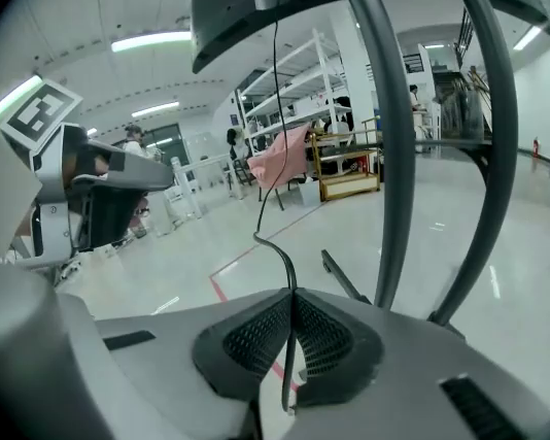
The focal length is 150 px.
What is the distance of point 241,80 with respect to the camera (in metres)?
3.29

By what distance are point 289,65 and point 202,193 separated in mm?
3869

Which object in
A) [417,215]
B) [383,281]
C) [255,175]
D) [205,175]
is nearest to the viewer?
[383,281]

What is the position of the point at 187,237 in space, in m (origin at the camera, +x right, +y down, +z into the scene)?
(-1.006, 0.207, 1.716)

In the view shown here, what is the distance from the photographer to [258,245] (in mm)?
1199

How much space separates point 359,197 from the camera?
4.842 ft

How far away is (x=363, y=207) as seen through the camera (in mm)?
1270

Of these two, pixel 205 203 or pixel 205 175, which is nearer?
pixel 205 203

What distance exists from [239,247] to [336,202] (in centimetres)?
103.9

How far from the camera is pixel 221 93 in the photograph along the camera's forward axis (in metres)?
3.93

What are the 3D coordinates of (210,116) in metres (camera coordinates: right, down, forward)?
(-2.409, -3.649, 4.845)

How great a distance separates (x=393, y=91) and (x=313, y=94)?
284.0cm

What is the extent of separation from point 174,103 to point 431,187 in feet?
18.02

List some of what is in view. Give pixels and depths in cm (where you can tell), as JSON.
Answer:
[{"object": "black tubular screen stand", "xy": [391, 147], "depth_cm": 17.1}, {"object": "thin black cable", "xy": [283, 255]}]

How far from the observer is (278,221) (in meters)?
1.48

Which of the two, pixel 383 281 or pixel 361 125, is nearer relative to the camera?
pixel 383 281

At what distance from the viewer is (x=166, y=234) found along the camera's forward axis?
80.28 inches

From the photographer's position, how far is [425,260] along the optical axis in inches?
23.16
